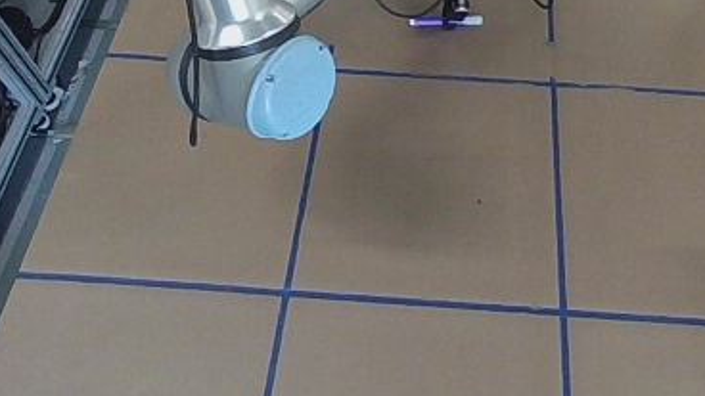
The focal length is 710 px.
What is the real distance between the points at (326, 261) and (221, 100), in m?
0.378
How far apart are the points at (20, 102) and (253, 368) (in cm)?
149.0
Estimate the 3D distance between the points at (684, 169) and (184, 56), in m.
0.792
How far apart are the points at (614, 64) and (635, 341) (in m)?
0.490
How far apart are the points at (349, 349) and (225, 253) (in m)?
0.238
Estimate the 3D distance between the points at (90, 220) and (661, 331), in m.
0.863
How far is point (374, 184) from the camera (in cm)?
112.4
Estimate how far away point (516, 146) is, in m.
1.164
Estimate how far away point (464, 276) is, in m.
1.037
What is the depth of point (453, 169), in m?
1.142
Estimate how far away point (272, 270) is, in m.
1.043
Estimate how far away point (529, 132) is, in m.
1.184
